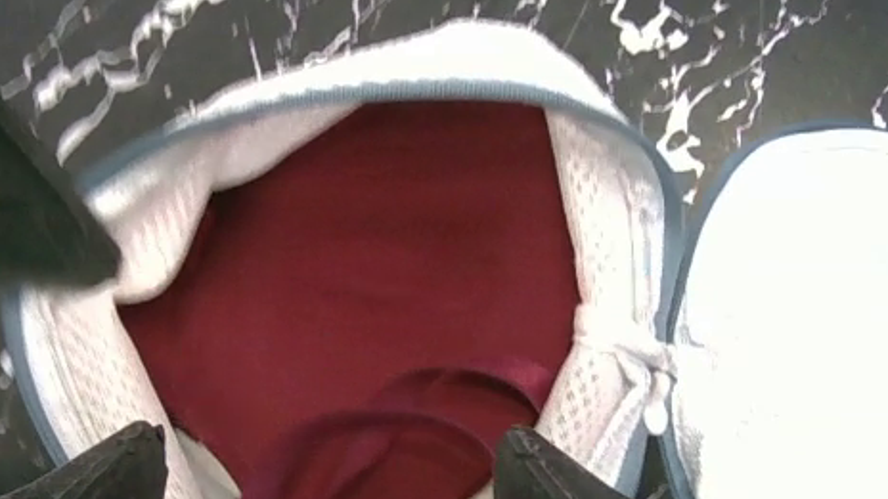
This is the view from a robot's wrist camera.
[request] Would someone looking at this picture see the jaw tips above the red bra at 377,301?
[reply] no
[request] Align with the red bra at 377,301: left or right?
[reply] right
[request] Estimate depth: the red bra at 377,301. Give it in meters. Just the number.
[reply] 0.23
